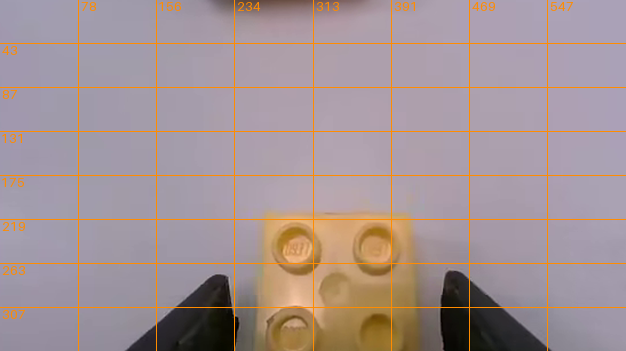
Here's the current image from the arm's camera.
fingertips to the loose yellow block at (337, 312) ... 1 centimetre.
